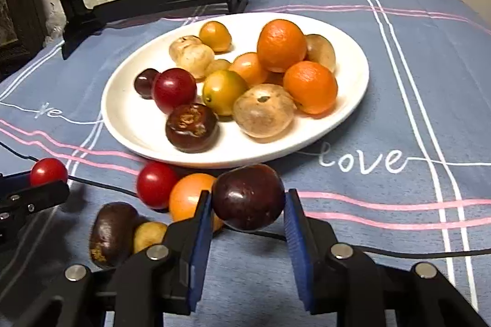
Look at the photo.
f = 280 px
Trimming the picture strip by strip from its bottom, does the red tomato @ (156, 180) survive longer than the orange @ (309, 83)?
Answer:
no
Would a gripper starting at the right edge of the image have more or less risk of hitting the white plate @ (133, 120) than one at the left edge?
Answer:
less
Should a person facing the camera turn left to look at the white plate @ (133, 120)?
Answer:
no
Rotate the picture 270 degrees clockwise. Does the red tomato @ (156, 180) end up below or above the orange @ (309, 83)?
Answer:
below
Trading the positions of the red tomato @ (156, 180) and the orange @ (309, 83), which of them, the red tomato @ (156, 180) or the orange @ (309, 83), moves to the right?
Answer:
the red tomato
